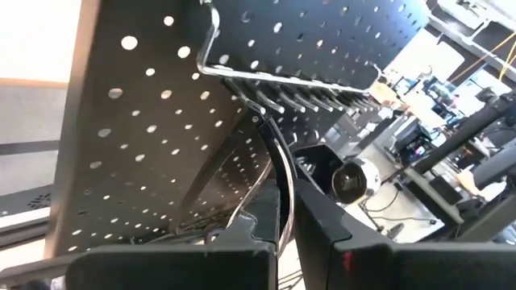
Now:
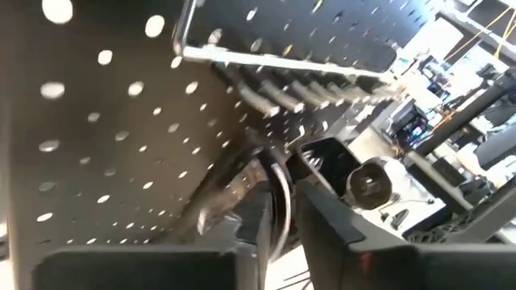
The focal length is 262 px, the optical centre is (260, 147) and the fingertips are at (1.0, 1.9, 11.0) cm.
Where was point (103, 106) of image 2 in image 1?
[143, 106]
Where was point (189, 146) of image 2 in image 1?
[199, 142]
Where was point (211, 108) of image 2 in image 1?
[219, 112]
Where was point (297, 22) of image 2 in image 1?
[287, 48]
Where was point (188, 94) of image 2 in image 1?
[202, 100]
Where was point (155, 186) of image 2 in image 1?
[168, 176]
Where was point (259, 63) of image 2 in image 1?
[257, 78]
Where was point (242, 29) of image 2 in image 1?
[244, 54]
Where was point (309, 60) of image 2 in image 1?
[297, 77]
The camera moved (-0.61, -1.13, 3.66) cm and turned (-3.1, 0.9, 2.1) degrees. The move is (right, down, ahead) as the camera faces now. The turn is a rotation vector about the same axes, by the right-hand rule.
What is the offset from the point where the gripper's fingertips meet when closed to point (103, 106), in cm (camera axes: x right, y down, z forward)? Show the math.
Same point in image 1: (143, 106)
Lens distortion: small
Without the rotation = (143, 106) rotated by (3.1, -0.9, -2.1) degrees = (135, 95)
Parallax in x = 135 - 103 = 32 px
Pixels from centre = 135 - 260 = -125 px
Depth = (focal length × move right - pixels from centre × move ahead) / parallax = (262 × (-0.61) - (-125) × 3.66) / 32 = (-159.82 - (-457.5)) / 32 = 297.68 / 32 = 9.3 cm
Right of the camera = (x - centre x) × depth / focal length = (103 - 260) × 9.3 / 262 = -5.6 cm
Down from the camera = (y - centre y) × depth / focal length = (106 - 147) × 9.3 / 262 = -1.5 cm
Offset = (right, down, depth) - fingertips = (-5.6, -1.5, 9.3) - (1.0, 1.9, 11.0) = (-6.6, -3.4, -1.7) cm
If I closed now, would that point be between the fingertips? no
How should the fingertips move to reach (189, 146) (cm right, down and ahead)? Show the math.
Same point in image 1: (199, 142)
Lens distortion: small
Without the rotation = (199, 142) rotated by (3.1, -0.9, -2.1) degrees = (194, 130)
Parallax in y = 130 - 146 = -16 px
Pixels from centre = 130 - 147 = -17 px
Depth = (focal length × move down - pixels from centre × move ahead) / parallax = (262 × (-1.13) - (-17) × 3.66) / (-16) = (-296.06 - (-62.22)) / (-16) = -233.84 / (-16) = 14.6 cm
Right of the camera = (x - centre x) × depth / focal length = (189 - 260) × 14.6 / 262 = -4.0 cm
Down from the camera = (y - centre y) × depth / focal length = (146 - 147) × 14.6 / 262 = -0.1 cm
Offset = (right, down, depth) - fingertips = (-4.0, -0.1, 14.6) - (1.0, 1.9, 11.0) = (-5.0, -2.0, 3.6) cm
If I closed now, would that point be between the fingertips? no
